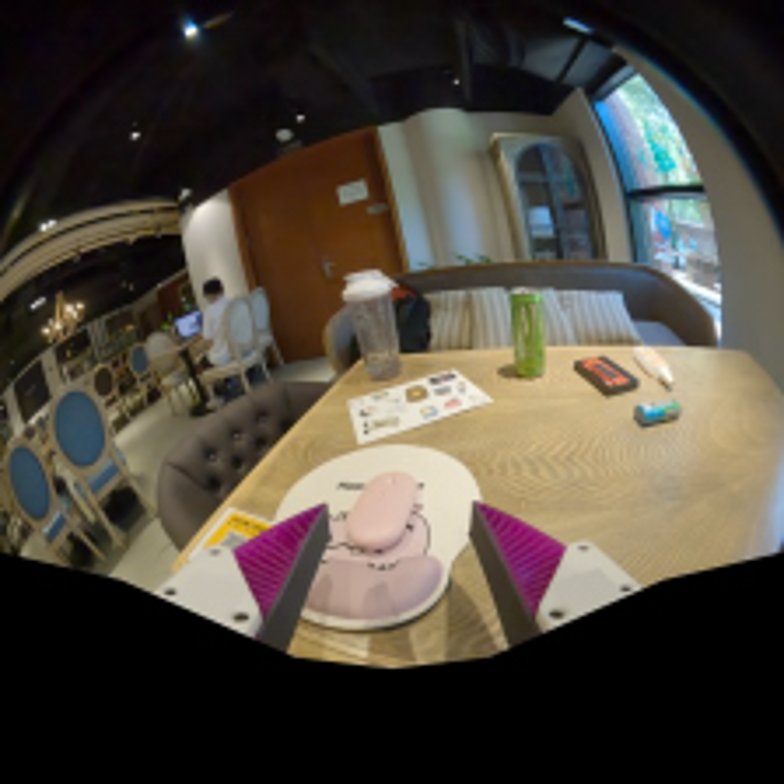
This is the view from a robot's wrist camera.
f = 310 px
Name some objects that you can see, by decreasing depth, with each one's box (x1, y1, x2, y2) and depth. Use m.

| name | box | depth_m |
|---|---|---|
| blue upholstered chair | [126, 343, 158, 402] | 3.083 |
| blue upholstered chair | [248, 287, 284, 378] | 2.995 |
| blue upholstered chair | [203, 298, 262, 392] | 2.504 |
| black backpack | [396, 287, 430, 354] | 1.481 |
| striped cushion | [424, 290, 472, 350] | 1.413 |
| striped cushion | [469, 287, 511, 350] | 1.263 |
| striped cushion | [528, 287, 578, 346] | 1.127 |
| striped cushion | [560, 290, 644, 346] | 1.067 |
| clear plastic bottle | [343, 270, 399, 382] | 0.545 |
| white sticker sheet | [346, 371, 494, 444] | 0.514 |
| green can | [511, 290, 546, 378] | 0.452 |
| black red box | [574, 357, 640, 396] | 0.408 |
| yellow card | [192, 508, 270, 556] | 0.315 |
| pink computer mouse | [346, 472, 416, 550] | 0.288 |
| white mouse pad | [276, 444, 480, 630] | 0.213 |

